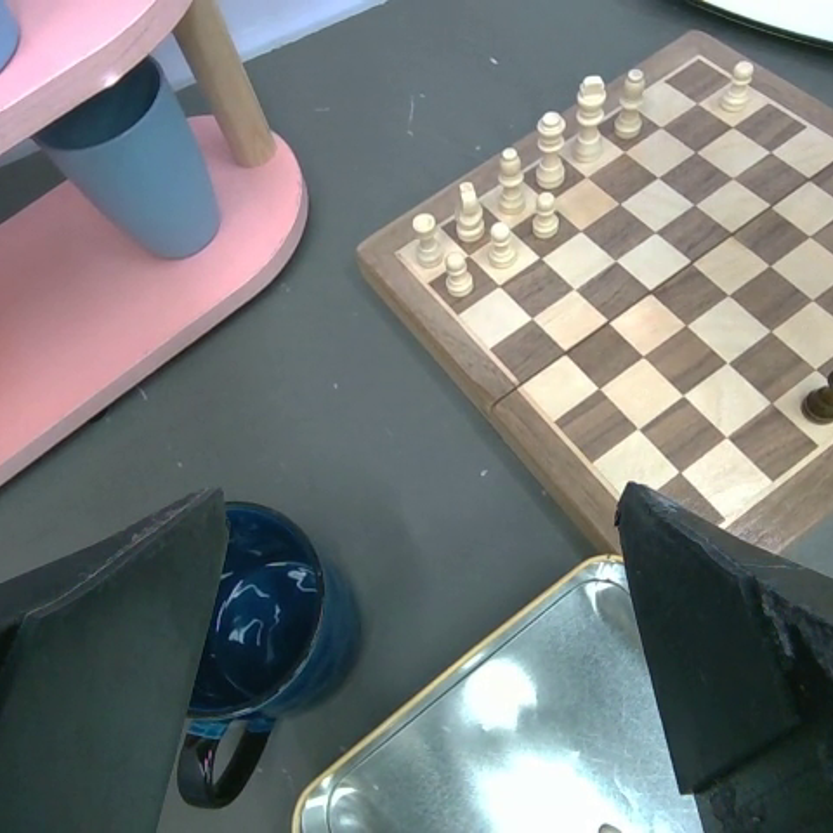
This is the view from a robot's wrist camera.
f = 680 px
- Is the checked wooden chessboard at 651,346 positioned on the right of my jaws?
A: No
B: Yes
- B
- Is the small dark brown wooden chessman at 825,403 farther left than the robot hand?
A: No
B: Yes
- A
